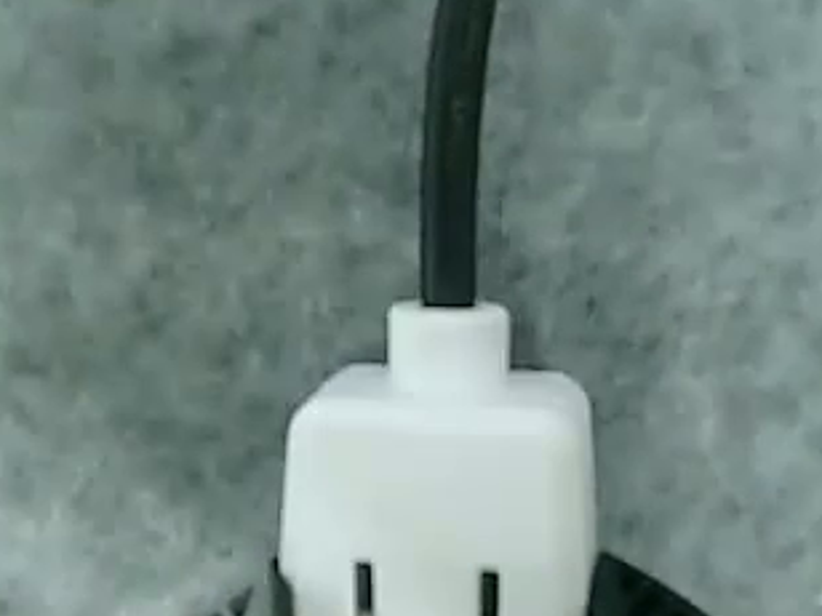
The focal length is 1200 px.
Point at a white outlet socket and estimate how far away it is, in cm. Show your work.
Location: (436, 513)
Opposite edges: (290, 584), (589, 600)
Apparent size = √((589 - 290)² + (600 - 584)²) = 299 px
Real size ≈ 2.8 cm
Depth = focal length · real size / apparent size = 1200 · 2.8 / 299 = 11.2 cm
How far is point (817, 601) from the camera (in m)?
0.131
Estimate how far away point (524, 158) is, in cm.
12.1
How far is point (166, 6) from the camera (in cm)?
12.0
